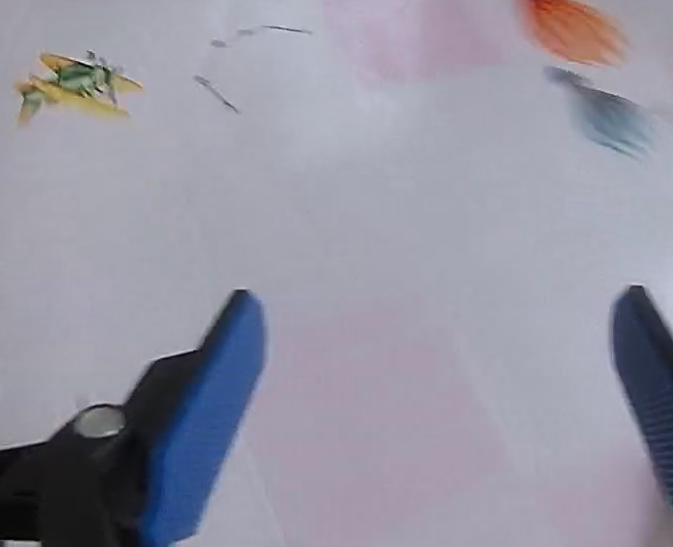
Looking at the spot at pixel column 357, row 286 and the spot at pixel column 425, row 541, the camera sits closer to the spot at pixel column 425, row 541.
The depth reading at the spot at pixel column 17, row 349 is 23.4 centimetres.
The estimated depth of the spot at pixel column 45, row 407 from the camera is 22.6 centimetres.
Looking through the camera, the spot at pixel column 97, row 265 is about 25.2 centimetres away.
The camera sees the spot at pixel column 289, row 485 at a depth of 22.4 centimetres.
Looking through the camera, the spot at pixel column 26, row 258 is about 25.0 centimetres away.
